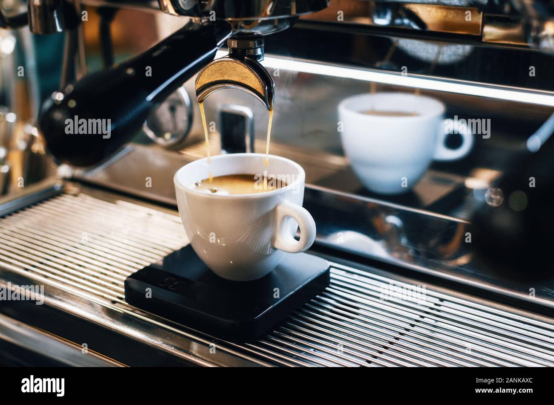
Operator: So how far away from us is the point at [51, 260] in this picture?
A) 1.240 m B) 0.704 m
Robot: B
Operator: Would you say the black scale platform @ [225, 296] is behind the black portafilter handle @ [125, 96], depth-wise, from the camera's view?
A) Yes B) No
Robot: A
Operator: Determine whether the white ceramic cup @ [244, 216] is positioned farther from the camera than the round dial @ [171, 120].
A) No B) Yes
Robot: A
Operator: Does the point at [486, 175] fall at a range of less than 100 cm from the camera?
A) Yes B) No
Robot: A
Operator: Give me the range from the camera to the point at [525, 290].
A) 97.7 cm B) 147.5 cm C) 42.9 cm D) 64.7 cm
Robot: D
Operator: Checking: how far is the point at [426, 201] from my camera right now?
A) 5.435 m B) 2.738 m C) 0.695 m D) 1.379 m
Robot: C
